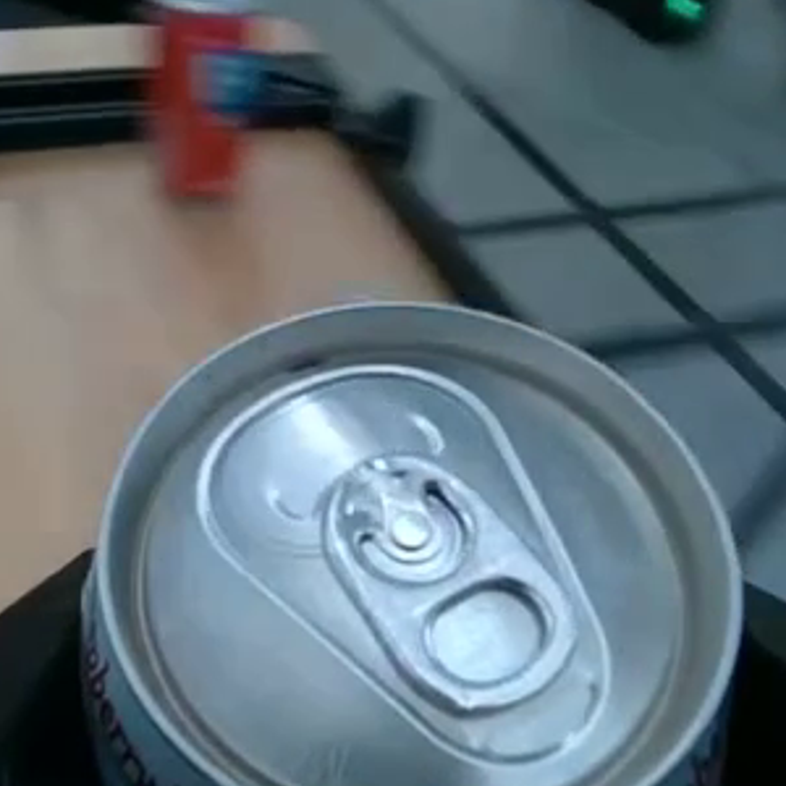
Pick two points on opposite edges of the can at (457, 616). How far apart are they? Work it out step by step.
Physical size ≈ 5.8 cm
Edges: (85, 613), (740, 619)
Size in the image = sqrt((740 - 85)^2 + (619 - 613)^2) = 655 px
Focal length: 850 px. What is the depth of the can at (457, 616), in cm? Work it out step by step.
Distance from the camera = focal length * physical size / size in the image = 850 * 5.8 / 655 = 7.5 cm
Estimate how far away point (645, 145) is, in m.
2.397
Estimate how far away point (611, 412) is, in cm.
8.4
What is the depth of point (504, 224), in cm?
204.5
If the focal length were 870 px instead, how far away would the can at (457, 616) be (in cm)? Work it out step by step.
Distance from the camera = focal length * physical size / size in the image = 870 * 5.8 / 655 = 7.7 cm
